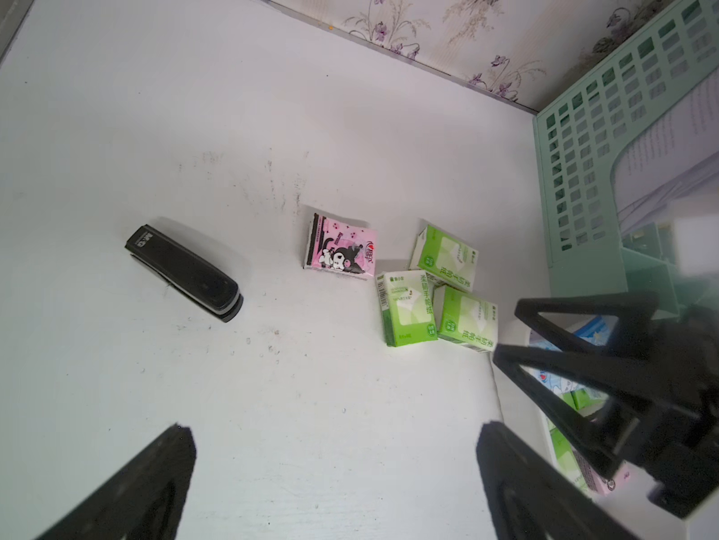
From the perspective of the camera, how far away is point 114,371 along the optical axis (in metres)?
0.24

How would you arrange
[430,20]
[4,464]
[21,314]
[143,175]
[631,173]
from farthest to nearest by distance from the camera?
1. [430,20]
2. [631,173]
3. [143,175]
4. [21,314]
5. [4,464]

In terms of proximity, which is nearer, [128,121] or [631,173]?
[128,121]

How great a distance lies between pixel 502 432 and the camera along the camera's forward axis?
0.09 meters

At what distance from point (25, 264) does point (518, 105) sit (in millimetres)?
725

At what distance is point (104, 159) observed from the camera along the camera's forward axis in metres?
0.28

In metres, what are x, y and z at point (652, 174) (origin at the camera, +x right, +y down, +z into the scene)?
(0.325, -0.099, 0.361)

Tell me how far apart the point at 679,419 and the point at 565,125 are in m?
0.46

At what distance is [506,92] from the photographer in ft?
1.84

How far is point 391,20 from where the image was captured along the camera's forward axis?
454 millimetres

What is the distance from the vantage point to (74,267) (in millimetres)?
249

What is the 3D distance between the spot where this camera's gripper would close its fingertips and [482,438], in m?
0.04

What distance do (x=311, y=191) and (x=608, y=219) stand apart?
0.37 meters

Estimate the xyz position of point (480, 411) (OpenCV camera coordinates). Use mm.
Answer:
(136, 150, 358)

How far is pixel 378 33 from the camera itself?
1.541 feet

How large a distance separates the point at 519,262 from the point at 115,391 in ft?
1.59

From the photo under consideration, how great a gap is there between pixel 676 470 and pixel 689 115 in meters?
0.36

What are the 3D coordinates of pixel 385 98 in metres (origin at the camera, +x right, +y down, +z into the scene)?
(0.036, -0.229, 0.433)

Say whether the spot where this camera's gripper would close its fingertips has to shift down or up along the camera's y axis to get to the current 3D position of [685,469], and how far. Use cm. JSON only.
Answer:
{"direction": "down", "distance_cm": 3.6}

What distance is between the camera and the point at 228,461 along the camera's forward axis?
0.840 feet

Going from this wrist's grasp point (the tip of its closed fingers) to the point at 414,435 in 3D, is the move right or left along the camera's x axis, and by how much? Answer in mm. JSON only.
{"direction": "right", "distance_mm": 63}

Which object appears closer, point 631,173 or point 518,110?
point 631,173

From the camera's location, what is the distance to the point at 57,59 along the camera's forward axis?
0.940 feet

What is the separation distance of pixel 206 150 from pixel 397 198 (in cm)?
23.1

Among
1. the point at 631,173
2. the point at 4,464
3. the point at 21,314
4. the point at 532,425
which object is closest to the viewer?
the point at 4,464

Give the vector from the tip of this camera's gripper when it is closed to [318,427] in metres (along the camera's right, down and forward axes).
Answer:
(-0.033, 0.091, 0.194)

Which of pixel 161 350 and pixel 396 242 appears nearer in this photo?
pixel 161 350
